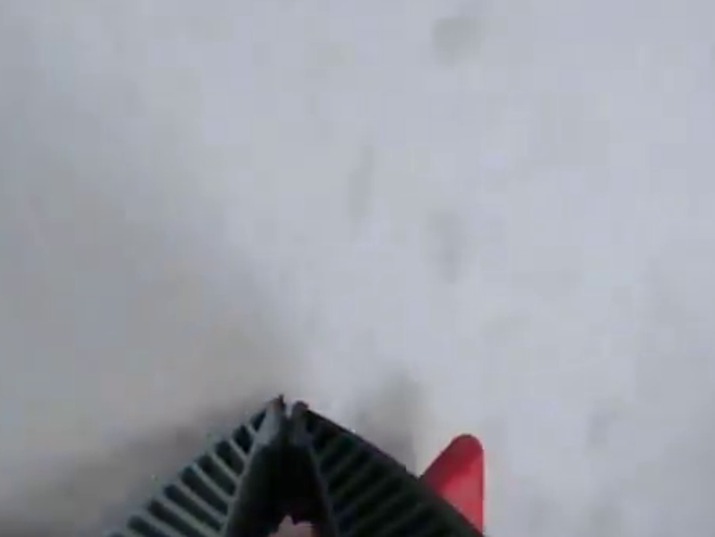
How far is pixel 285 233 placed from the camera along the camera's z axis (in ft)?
0.37

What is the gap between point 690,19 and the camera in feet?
0.43

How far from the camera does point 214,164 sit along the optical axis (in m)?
0.11

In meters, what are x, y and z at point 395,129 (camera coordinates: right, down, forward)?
(0.006, -0.022, 0.118)

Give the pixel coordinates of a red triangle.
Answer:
(457, 470)

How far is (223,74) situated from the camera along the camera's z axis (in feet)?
0.36

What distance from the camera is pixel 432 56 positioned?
0.389 ft

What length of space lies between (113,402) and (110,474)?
1.1 centimetres

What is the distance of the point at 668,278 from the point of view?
0.433 ft

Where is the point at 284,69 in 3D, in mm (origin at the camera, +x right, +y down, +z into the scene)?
(-11, -31, 112)

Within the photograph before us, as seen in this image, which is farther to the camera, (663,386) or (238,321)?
(663,386)

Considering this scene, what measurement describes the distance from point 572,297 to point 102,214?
0.261ft

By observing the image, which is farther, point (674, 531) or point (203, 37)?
point (674, 531)

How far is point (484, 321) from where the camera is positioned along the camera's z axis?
0.12 meters

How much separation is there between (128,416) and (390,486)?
0.137ft

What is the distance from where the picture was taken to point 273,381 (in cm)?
11.4

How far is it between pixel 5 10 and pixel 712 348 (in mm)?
130
